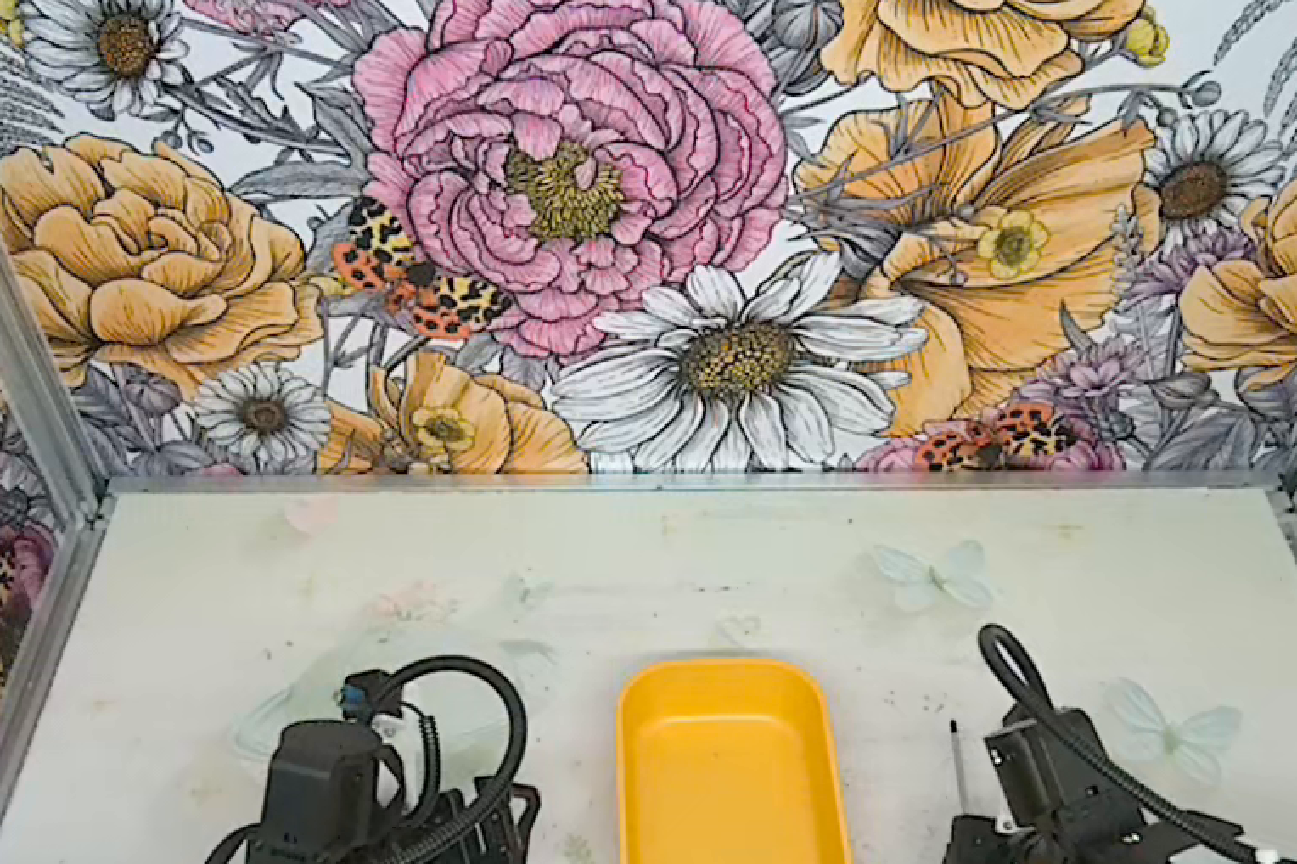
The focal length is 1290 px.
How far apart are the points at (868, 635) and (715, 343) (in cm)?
29.5
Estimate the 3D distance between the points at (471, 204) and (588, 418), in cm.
24.8
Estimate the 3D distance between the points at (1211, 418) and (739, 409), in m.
0.454
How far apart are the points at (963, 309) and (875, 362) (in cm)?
9.1
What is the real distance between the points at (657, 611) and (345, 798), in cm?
47.5
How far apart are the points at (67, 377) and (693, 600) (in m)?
0.610
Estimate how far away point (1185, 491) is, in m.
1.246
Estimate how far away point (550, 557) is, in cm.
120.2
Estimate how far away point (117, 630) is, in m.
1.123
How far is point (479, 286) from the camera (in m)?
1.109
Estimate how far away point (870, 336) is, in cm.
115.9
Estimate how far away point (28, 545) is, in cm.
118.6
